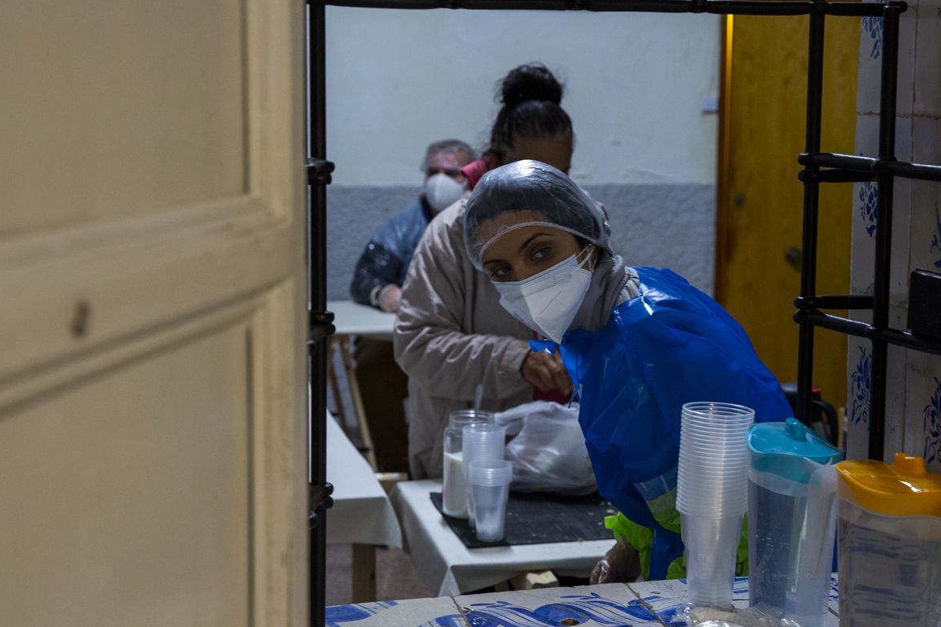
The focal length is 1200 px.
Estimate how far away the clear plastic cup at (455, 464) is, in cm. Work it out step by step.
Opposite edges: (459, 411), (451, 517)
Physical size: about 20.6 cm
Apparent size = sqrt((459 - 451)^2 + (517 - 411)^2) = 106 px
Depth = focal length * physical size / apparent size = 1200 * 20.6 / 106 = 233.2 cm
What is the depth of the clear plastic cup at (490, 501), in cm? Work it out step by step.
Opposite edges: (490, 459), (490, 543)
Physical size: about 15.3 cm
Apparent size = 543 - 459 = 84 px
Depth = focal length * physical size / apparent size = 1200 * 15.3 / 84 = 218.6 cm
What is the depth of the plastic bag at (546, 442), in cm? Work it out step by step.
Opposite edges: (533, 401), (556, 495)
Physical size: about 19.6 cm
Apparent size = sqrt((556 - 533)^2 + (495 - 401)^2) = 97 px
Depth = focal length * physical size / apparent size = 1200 * 19.6 / 97 = 242.5 cm
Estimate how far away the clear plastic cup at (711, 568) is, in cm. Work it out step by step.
Opposite edges: (711, 517), (701, 606)
Physical size: about 10.0 cm
Apparent size = sqrt((711 - 701)^2 + (606 - 517)^2) = 90 px
Depth = focal length * physical size / apparent size = 1200 * 10.0 / 90 = 133.3 cm
